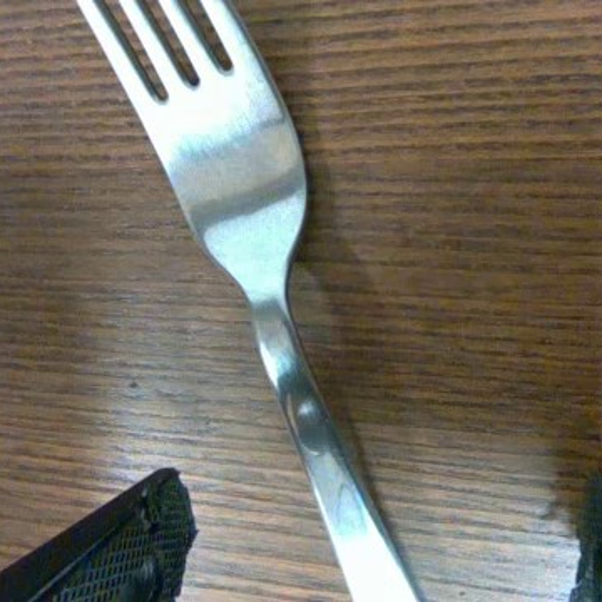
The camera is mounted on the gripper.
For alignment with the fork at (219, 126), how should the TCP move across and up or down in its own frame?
left 0.029m, up 0.059m

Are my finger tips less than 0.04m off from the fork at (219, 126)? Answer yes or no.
no

